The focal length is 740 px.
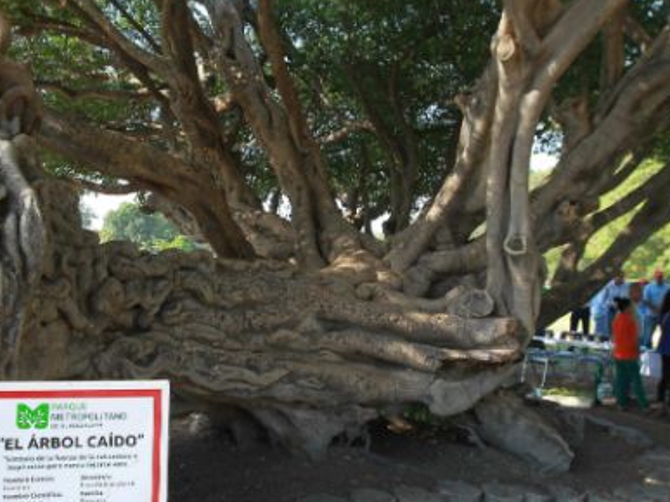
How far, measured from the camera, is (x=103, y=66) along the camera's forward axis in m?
9.31

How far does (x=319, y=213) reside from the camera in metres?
7.10

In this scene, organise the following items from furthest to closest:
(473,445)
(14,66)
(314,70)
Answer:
1. (314,70)
2. (473,445)
3. (14,66)

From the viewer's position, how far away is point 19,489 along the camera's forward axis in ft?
7.23

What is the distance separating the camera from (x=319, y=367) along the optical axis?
5.34m

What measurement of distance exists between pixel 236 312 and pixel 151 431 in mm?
2832

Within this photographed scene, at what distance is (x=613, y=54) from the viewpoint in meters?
7.24

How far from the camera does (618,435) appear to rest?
7122mm

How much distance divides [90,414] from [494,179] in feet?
13.2

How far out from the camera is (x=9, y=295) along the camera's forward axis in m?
3.22

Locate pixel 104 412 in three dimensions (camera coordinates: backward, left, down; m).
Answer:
(-2.31, 0.74, 0.52)

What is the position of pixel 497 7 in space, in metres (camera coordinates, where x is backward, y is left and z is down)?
(-8.74, -1.84, -2.77)

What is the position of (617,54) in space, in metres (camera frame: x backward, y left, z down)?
(-7.24, -2.61, -1.83)

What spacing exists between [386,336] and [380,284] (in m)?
0.53

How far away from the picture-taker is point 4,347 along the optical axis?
317cm

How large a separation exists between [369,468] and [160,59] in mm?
4209

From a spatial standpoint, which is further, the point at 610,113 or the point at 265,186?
the point at 265,186

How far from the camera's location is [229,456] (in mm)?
5574

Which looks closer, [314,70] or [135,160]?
[135,160]

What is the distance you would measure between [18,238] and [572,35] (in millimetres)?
3888

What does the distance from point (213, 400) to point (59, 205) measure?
1966mm

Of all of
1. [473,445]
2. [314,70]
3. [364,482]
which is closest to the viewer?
[364,482]
